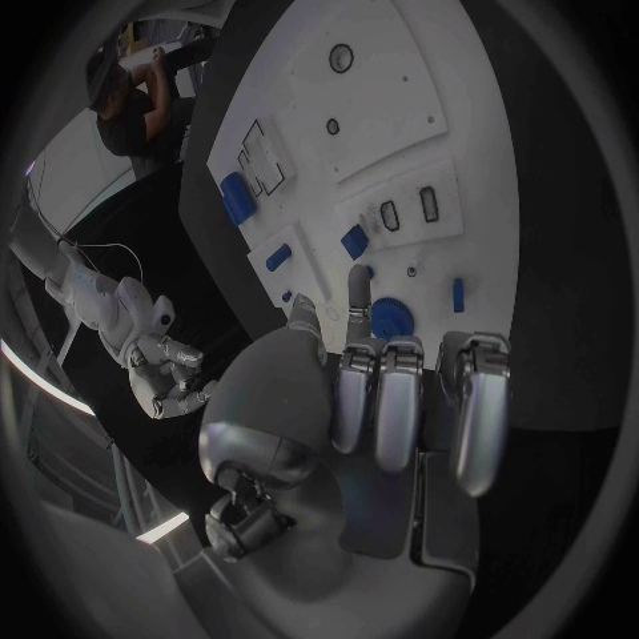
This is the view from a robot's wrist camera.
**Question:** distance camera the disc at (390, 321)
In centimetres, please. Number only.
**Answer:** 21.3

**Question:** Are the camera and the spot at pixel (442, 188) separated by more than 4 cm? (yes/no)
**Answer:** yes

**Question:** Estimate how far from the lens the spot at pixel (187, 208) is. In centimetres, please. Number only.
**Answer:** 42.0

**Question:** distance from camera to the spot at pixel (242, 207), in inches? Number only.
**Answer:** 9.3

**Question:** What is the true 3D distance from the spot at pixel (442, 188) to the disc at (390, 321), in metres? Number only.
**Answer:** 0.134

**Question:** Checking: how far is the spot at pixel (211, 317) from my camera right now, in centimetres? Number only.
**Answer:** 103.3

